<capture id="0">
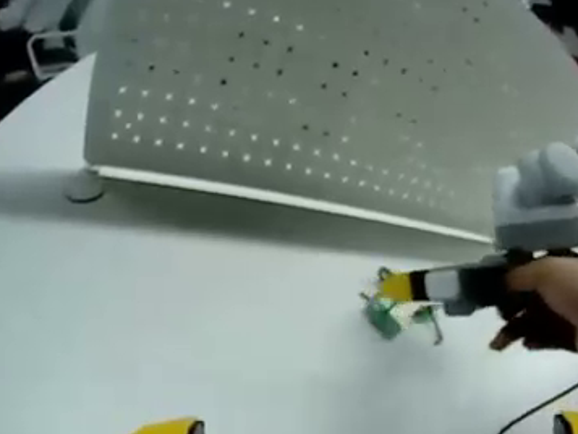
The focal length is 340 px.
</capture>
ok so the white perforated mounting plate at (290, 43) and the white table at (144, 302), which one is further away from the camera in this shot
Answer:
the white perforated mounting plate
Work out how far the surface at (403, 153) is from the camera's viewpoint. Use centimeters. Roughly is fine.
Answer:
approx. 43 cm
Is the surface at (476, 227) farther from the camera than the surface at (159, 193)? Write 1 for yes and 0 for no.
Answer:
1
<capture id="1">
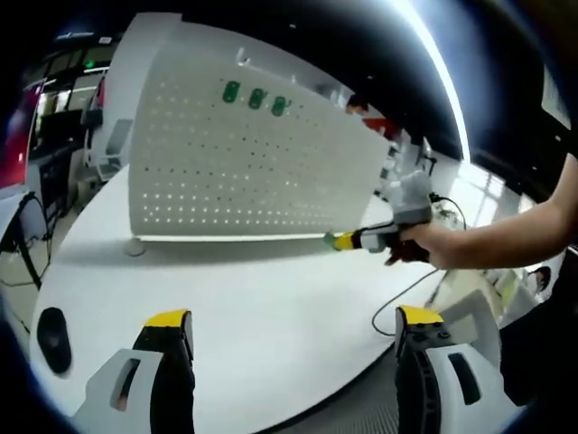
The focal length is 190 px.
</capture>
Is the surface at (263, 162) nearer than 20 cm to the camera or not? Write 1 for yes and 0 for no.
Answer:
0
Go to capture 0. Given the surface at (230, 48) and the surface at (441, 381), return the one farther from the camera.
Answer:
the surface at (230, 48)
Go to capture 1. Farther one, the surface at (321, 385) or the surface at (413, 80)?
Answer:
the surface at (413, 80)
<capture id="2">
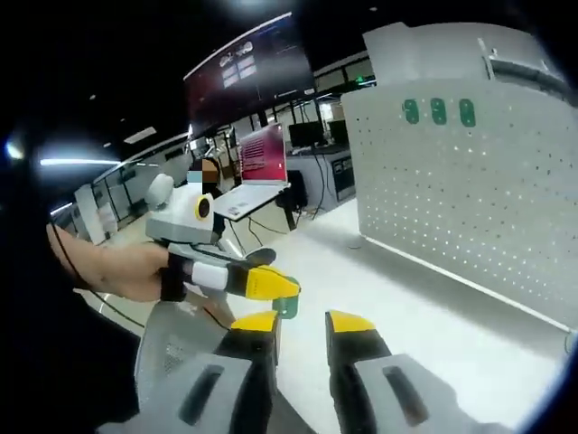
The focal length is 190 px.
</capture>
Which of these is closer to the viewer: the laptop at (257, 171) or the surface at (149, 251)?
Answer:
the surface at (149, 251)
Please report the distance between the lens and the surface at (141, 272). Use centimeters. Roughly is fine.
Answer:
approx. 14 cm
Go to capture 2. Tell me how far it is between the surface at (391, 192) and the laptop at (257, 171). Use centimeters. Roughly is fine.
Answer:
approx. 60 cm
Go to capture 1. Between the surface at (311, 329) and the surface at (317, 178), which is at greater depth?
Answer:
the surface at (317, 178)
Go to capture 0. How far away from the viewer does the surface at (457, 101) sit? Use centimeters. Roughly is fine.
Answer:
approx. 39 cm
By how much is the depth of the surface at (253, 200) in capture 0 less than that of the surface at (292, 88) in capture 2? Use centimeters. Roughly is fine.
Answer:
8 cm
